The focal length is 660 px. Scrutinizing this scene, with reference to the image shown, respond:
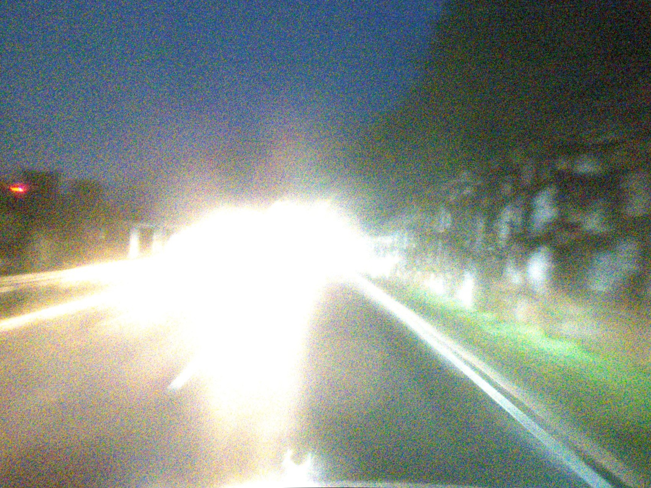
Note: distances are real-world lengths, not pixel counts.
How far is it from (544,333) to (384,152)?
135 ft

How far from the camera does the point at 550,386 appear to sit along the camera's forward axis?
6458 millimetres

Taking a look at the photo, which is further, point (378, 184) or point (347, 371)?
point (378, 184)

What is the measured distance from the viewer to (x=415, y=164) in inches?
1807

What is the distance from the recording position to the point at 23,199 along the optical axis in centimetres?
1421

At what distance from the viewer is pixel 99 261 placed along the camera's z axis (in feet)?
64.2

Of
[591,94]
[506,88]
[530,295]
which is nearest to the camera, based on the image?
[530,295]

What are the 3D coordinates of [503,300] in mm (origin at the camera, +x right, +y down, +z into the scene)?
(3122, 942, 11458)

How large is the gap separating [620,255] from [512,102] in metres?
18.2

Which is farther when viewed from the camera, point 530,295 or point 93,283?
point 93,283

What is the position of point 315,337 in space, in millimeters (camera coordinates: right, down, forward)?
(-168, 1456, 10771)

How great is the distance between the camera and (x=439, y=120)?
28.8 m

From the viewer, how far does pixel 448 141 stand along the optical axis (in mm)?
31594

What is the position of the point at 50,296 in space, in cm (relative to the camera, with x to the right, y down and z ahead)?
(-639, 117, 1537)

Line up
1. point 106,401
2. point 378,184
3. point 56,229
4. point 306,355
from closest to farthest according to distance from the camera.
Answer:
point 106,401 < point 306,355 < point 56,229 < point 378,184

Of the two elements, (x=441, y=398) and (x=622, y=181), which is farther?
(x=622, y=181)

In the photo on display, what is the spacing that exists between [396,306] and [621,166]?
8.85 metres

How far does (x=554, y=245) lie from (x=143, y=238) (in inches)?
819

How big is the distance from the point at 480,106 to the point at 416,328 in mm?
17047

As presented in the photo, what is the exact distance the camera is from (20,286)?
1322 centimetres

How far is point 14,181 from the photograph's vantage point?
14.4 meters

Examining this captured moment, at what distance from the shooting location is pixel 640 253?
6830mm

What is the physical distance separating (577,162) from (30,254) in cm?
1157
